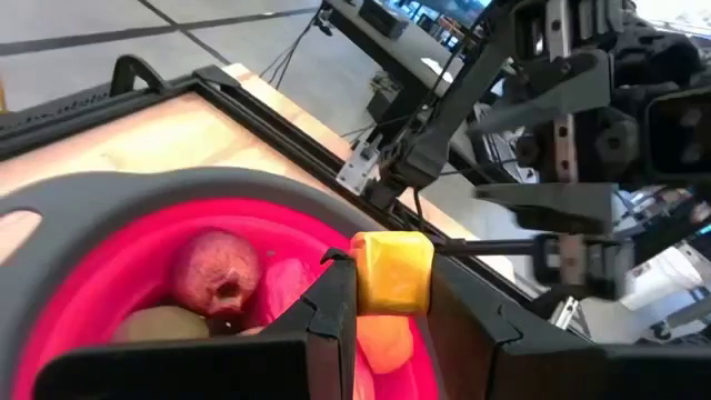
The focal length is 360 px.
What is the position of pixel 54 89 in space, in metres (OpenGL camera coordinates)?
(-1.262, 0.476, -1.481)

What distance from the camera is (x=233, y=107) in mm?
594

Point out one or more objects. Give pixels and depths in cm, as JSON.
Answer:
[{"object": "dark red ball", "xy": [218, 277], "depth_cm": 16.5}]

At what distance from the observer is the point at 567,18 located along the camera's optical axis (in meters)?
0.215

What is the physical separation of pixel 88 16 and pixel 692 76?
2.548 metres

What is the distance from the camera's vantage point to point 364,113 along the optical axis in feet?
9.800

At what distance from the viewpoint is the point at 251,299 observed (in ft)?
0.588

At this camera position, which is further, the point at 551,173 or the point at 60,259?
the point at 551,173

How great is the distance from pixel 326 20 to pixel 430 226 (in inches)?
27.70

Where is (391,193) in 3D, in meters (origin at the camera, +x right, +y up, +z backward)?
(0.057, 0.017, -0.623)

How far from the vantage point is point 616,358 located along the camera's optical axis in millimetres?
36

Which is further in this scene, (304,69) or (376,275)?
(304,69)

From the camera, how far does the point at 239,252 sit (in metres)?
0.175

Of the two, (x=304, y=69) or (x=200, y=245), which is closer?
(x=200, y=245)

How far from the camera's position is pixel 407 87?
0.907m

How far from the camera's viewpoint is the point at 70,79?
1.562 meters

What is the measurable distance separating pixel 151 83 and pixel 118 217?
448 mm

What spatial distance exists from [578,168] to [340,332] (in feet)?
0.687
